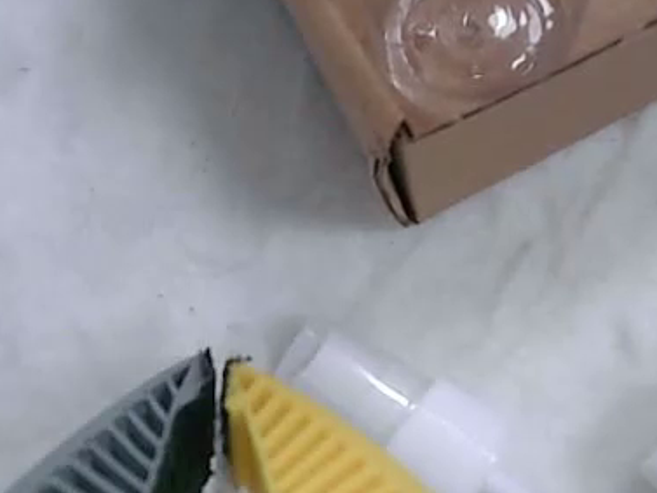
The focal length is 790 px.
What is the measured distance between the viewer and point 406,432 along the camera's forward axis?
0.158m

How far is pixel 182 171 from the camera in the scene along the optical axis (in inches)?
7.17

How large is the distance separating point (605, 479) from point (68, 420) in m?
0.111

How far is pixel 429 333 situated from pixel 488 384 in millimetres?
15

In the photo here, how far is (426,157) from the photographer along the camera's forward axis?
130mm

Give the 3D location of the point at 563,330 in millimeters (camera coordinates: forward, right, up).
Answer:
(160, 46, -17)

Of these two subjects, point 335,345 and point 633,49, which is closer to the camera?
point 633,49

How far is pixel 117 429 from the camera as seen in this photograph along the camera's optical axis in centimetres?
10.7

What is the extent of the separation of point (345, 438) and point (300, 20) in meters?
0.074

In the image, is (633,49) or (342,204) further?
(342,204)

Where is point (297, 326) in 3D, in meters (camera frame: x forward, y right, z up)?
(0.168, -0.007, -0.017)

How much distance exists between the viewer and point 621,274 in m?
0.161

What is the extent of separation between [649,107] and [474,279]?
51mm

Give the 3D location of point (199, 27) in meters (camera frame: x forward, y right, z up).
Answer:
(0.192, -0.032, 0.054)

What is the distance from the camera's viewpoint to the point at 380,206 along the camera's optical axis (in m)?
0.172

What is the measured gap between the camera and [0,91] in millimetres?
196

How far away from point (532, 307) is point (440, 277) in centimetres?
1.9

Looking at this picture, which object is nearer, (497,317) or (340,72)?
(340,72)

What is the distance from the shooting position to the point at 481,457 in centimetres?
15.5

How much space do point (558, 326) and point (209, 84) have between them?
0.315 ft

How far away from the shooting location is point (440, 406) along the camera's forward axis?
0.159 m
